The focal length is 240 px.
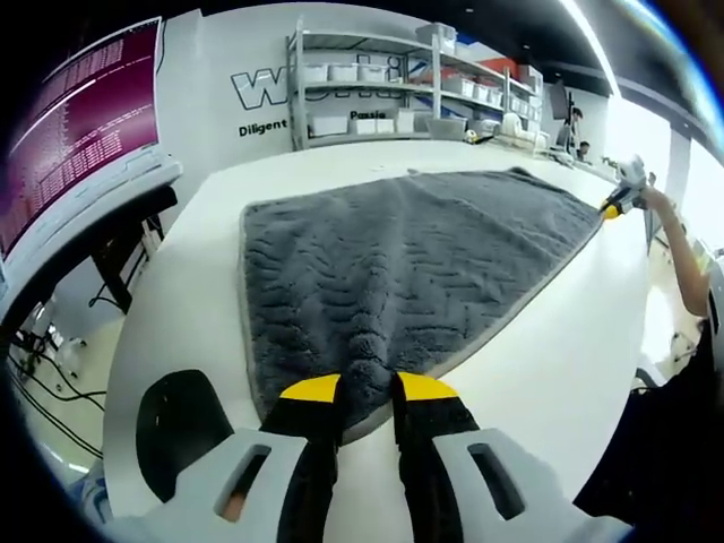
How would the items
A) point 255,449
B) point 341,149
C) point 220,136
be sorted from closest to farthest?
1. point 255,449
2. point 341,149
3. point 220,136

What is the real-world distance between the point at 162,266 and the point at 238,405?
24.6 cm

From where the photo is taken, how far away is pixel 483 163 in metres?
0.64

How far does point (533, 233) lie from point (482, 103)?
3.50 meters

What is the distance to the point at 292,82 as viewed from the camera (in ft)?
6.03

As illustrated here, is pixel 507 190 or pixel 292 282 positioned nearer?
pixel 292 282

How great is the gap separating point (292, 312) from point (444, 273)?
121 mm

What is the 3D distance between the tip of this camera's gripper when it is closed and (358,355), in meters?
0.006

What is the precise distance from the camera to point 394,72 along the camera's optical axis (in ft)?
7.64

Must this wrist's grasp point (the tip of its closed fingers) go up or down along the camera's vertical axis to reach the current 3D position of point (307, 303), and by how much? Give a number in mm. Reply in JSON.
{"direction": "up", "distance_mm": 27}

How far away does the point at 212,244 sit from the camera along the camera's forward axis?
0.26 m

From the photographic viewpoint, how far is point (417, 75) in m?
2.42

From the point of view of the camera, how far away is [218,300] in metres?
0.18

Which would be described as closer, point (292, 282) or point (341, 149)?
point (292, 282)

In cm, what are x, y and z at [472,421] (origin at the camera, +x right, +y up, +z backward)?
(3.7, -5.3, -6.6)

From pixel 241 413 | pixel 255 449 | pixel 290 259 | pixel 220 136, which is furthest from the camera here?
pixel 220 136

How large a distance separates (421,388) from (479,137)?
1.56 meters

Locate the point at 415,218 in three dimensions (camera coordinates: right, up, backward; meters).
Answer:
(0.057, 0.060, -0.270)

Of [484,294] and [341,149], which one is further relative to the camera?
[341,149]

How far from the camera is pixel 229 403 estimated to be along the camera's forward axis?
0.348ft

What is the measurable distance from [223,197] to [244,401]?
18.65 inches

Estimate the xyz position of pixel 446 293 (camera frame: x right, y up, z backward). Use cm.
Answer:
(5.9, -1.7, -17.0)

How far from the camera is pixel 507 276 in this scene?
0.599 feet

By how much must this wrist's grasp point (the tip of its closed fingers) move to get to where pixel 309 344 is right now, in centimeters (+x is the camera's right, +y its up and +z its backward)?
(-3.2, 0.6, -1.3)

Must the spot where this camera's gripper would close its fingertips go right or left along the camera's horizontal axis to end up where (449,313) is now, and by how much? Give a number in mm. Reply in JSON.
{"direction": "right", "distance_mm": 59}

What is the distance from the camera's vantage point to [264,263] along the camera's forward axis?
206mm

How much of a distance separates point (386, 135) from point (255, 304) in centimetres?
264.5
